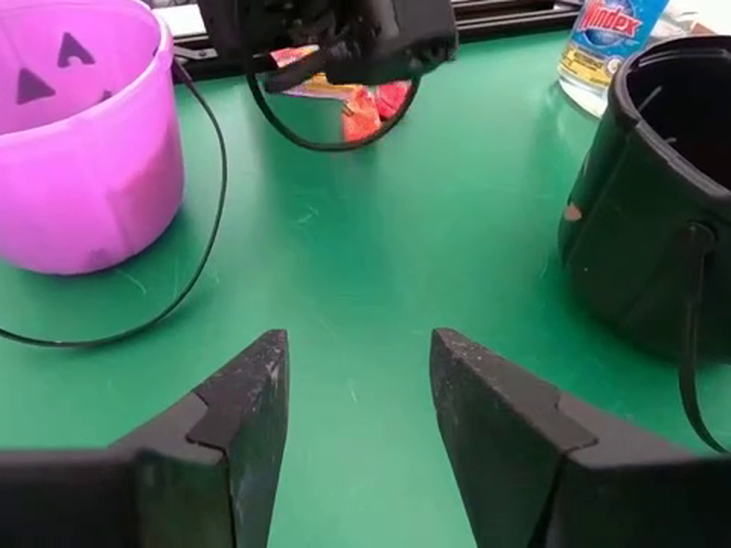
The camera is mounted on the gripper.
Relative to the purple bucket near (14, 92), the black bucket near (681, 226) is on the right in the image.
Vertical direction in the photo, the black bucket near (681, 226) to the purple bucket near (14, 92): up.
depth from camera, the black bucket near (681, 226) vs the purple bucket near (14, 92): closer
